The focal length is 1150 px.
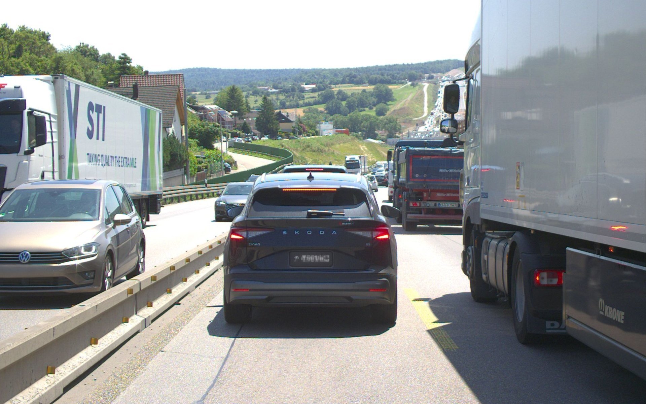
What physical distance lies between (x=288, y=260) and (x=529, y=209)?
2277 mm

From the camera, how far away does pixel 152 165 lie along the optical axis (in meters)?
36.0

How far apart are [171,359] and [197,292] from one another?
5447 millimetres

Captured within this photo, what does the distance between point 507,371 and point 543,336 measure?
61 centimetres

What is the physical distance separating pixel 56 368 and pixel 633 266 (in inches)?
159

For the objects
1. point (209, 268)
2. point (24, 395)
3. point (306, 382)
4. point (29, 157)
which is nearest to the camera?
point (24, 395)

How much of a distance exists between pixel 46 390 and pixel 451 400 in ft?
9.15

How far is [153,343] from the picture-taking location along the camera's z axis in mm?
10963

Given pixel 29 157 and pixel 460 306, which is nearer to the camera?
pixel 460 306

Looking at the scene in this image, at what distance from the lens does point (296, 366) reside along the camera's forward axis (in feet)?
31.3

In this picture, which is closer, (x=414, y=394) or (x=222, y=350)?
(x=414, y=394)

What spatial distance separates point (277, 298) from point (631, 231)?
474cm

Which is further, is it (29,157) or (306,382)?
(29,157)

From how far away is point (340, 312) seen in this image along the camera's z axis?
1159 centimetres

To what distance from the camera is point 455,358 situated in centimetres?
1002

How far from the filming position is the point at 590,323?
826 centimetres

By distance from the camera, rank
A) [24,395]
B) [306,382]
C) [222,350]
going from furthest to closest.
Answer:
[222,350] > [306,382] > [24,395]

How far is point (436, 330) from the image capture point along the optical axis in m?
11.9

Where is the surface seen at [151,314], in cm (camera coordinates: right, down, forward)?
(-178, 122, 1207)

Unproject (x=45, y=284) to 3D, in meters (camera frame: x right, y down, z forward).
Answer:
(-3.56, 1.11, 14.89)

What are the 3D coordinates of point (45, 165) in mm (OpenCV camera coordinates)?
(-5857, -687, 24524)

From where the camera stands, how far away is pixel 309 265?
1114cm

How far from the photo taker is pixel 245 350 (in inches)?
410
